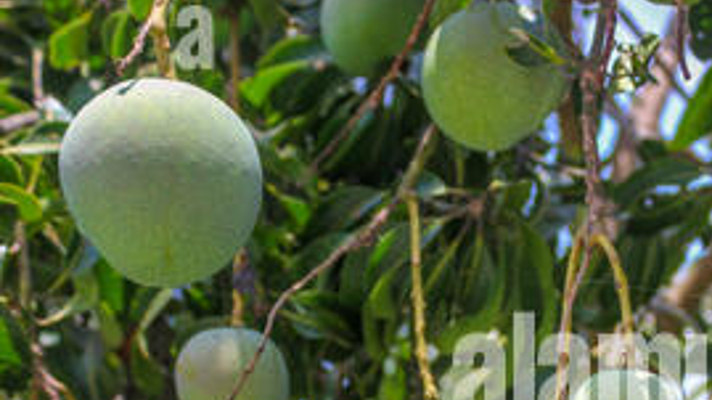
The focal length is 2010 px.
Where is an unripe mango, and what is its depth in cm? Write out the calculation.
Pixel: (162, 181)
Edges: (101, 94), (221, 266)
Apparent size = √((221 - 101)² + (266 - 94)²) = 210 px
Actual size ≈ 10.1 cm
Distance = focal length × actual size / apparent size = 2010 × 10.1 / 210 = 96.7 cm
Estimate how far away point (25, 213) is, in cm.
122.7
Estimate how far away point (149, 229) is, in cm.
96.4
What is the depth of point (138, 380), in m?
1.42
